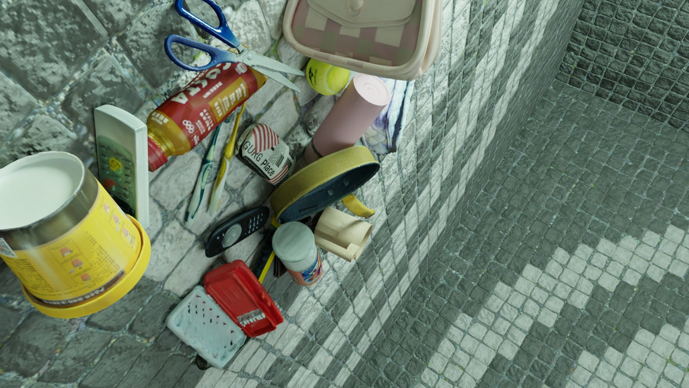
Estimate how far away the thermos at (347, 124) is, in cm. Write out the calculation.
Opposite edges: (372, 75), (308, 164)
Real size across the view ≈ 17.8 cm
Size in pixels = √((372 − 308)² + (164 − 75)²) = 110 px
Focal length ≈ 490 px
Distance from the camera = focal length × real size ÷ size in pixels = 490 × 17.8 ÷ 110 = 79.3 cm
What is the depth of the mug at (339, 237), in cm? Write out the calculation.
Opposite edges: (316, 224), (365, 245)
Real size across the view ≈ 11.3 cm
Size in pixels = √((365 − 316)² + (245 − 224)²) = 53 px
Distance from the camera = focal length × real size ÷ size in pixels = 490 × 11.3 ÷ 53 = 104.5 cm
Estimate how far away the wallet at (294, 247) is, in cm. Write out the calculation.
Opposite edges: (296, 221), (296, 272)
Real size across the view ≈ 10.5 cm
Size in pixels = 272 − 221 = 51 px
Distance from the camera = focal length × real size ÷ size in pixels = 490 × 10.5 ÷ 51 = 100.9 cm
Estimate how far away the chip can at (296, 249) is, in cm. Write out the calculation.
Opposite edges: (287, 222), (306, 285)
Real size across the view ≈ 12.3 cm
Size in pixels = √((306 − 287)² + (285 − 222)²) = 66 px
Distance from the camera = focal length × real size ÷ size in pixels = 490 × 12.3 ÷ 66 = 91.3 cm
